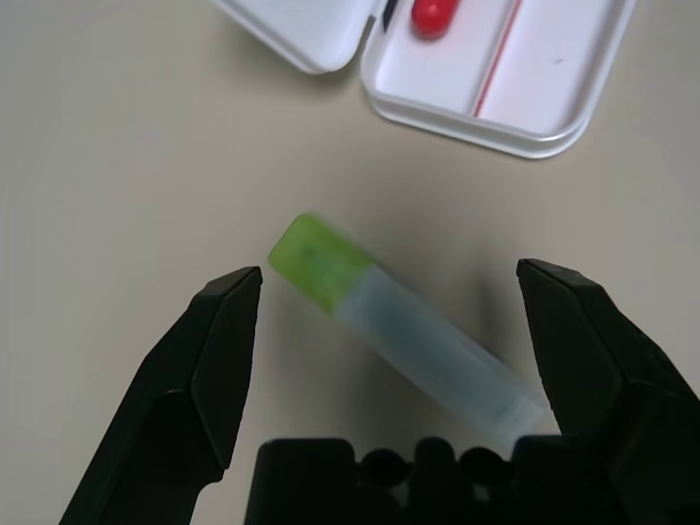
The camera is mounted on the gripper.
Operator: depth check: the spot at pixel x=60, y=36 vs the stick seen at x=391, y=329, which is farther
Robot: That's the spot at pixel x=60, y=36.
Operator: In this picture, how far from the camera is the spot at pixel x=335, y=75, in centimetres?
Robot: Its depth is about 18.9 centimetres.
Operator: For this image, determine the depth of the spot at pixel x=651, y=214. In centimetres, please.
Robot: 15.4 centimetres from the camera.
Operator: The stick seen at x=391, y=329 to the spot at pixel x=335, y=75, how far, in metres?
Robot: Roughly 0.108 metres.
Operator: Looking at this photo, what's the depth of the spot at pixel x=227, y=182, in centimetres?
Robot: Roughly 19.7 centimetres from the viewpoint.
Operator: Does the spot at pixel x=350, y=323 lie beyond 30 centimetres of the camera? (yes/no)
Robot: No.
